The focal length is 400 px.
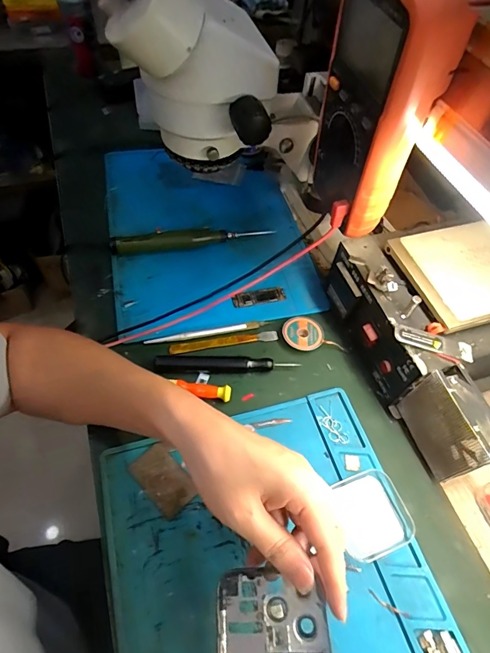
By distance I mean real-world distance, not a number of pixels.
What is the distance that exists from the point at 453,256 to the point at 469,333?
81mm

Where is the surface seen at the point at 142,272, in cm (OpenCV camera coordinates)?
(-12.6, -6.7, 49.0)

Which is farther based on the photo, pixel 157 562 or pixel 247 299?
pixel 247 299

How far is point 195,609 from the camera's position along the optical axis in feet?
0.998

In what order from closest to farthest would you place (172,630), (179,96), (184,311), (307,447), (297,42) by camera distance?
(172,630) → (179,96) → (307,447) → (184,311) → (297,42)

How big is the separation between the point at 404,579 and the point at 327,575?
4.71 inches

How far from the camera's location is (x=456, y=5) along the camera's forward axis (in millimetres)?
219

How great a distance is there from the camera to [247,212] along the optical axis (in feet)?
1.812

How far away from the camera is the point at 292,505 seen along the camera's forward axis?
254 mm

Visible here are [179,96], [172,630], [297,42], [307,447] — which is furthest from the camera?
[297,42]

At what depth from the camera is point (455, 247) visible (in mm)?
399

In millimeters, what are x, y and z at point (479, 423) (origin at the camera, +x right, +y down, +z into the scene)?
(188, 78, 317)

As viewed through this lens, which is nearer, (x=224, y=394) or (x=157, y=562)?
(x=157, y=562)

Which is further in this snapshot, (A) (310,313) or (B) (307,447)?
(A) (310,313)

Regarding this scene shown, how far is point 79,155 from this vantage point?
0.575 metres

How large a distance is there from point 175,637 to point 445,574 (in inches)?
8.88

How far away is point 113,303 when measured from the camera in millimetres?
464

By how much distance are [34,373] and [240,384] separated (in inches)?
7.61

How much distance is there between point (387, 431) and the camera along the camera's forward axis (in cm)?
39.6

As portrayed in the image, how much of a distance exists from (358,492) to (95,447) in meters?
0.242

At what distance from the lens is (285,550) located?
0.831ft

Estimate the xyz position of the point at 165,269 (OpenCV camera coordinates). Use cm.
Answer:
(-10.1, -7.2, 50.0)

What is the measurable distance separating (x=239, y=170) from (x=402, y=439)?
44.2 centimetres
